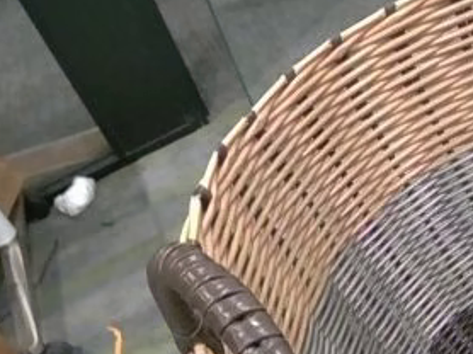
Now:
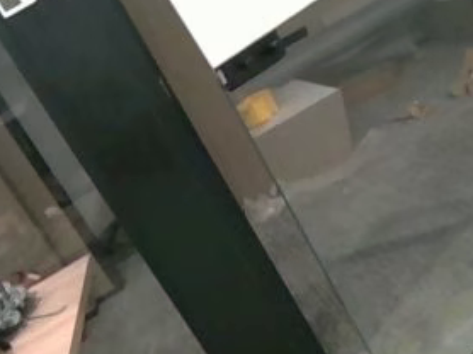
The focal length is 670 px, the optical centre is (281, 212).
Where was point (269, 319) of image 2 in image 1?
[143, 54]
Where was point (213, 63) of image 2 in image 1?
out of view
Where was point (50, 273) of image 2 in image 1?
out of view
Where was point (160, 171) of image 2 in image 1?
out of view
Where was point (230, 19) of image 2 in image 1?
out of view
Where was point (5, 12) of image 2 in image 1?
out of view
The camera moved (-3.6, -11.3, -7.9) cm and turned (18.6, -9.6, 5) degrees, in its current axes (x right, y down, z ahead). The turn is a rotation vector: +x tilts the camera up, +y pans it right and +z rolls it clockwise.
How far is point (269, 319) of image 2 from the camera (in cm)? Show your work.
In image 1: (143, 54)
Lens distortion: small
Corrected for the turn = (143, 54) rotated by (-18.6, 9.6, -5) degrees = (256, 283)
Parallax in y = 283 - 319 = -36 px
Pixels from centre = 283 - 212 = 71 px
Depth = (focal length * move down - pixels from centre * move ahead) / parallax = (670 * (-11.3) - 71 * (-7.9)) / (-36) = (-7571 - (-560.9)) / (-36) = -7010.1 / (-36) = 194.7 cm
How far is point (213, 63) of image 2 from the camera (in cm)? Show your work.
In image 1: out of view, so can't triangulate
Depth ~ 132.6 cm
